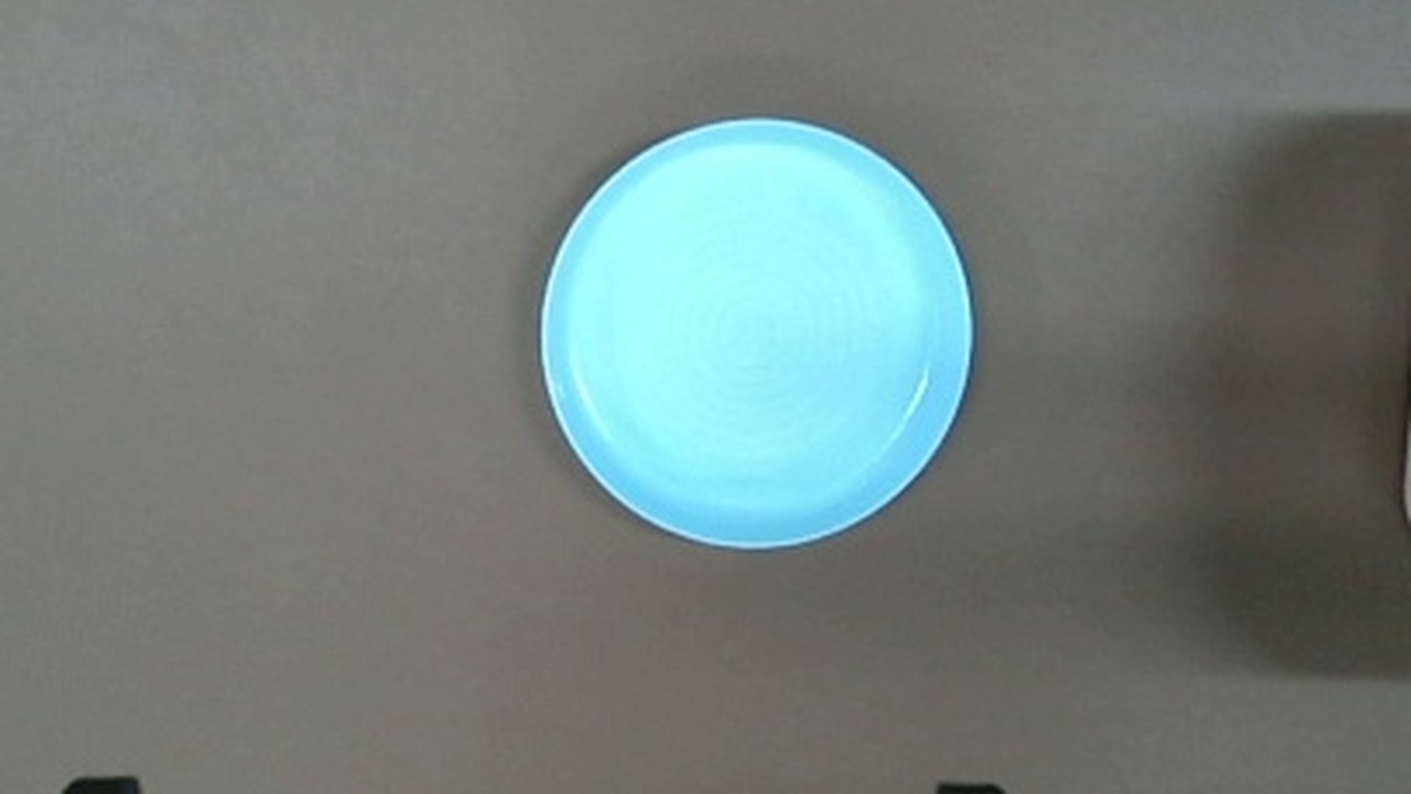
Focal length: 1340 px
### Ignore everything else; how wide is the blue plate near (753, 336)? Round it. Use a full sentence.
For the blue plate near (753, 336), the width is 19 cm.

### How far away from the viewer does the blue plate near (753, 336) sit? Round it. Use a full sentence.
The range from the camera to the blue plate near (753, 336) is 59 cm.

